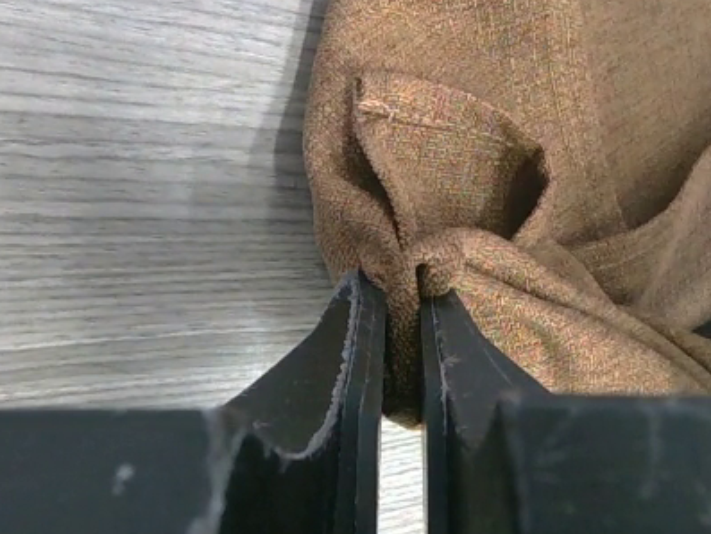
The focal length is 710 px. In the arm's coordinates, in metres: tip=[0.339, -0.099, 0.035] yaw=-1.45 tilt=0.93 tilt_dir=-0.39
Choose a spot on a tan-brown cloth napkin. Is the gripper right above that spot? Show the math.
Tan-brown cloth napkin: at (615, 18)
Where the gripper would land: (347, 274)
Error right in the image ≈ 0.088 m
Error up in the image ≈ 0.068 m
Image right, in the arm's axes = (cos(yaw), sin(yaw)) = (cos(-1.45), sin(-1.45)) = (0.121, -0.993)
Image up, in the arm's axes = (-sin(yaw), cos(yaw)) = (0.993, 0.121)
Move = error right · image right + error up · image up = 0.088 · (0.121, -0.993) + 0.068 · (0.993, 0.121) = (0.078, -0.079) m
Goal = tip + move = (0.339, -0.099) + (0.078, -0.079) = (0.417, -0.178) m
Distance to move = √(0.078² + (-0.079)²) = 0.111 m
Lined up (within 0.02 m)? 0.111 ≥ 0.02, so no
